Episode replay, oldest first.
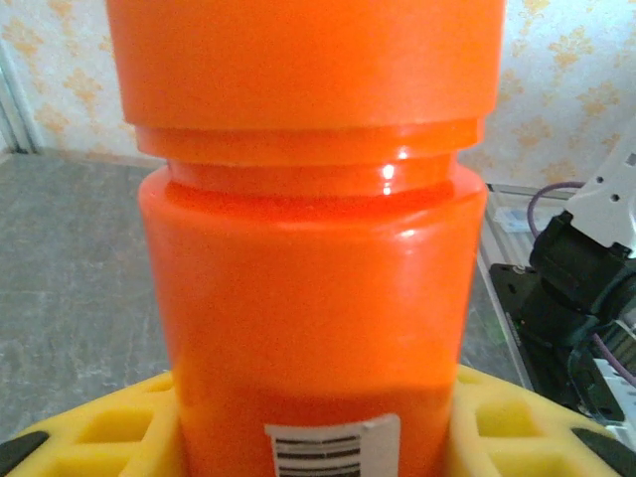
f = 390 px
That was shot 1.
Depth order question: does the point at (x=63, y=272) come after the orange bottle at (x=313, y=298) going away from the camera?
yes

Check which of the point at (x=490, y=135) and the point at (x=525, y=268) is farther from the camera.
point at (x=490, y=135)

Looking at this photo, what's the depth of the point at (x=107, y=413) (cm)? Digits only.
6.8

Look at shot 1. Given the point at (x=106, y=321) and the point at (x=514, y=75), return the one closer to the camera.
point at (x=106, y=321)

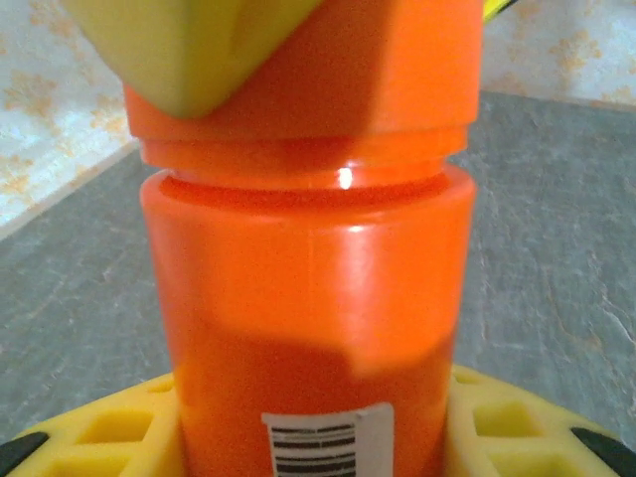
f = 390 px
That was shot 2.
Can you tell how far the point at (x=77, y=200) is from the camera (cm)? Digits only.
45.3

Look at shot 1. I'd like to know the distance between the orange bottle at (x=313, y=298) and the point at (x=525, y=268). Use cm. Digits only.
51.9

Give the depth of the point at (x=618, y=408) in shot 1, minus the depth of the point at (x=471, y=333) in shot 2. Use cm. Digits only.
7.1

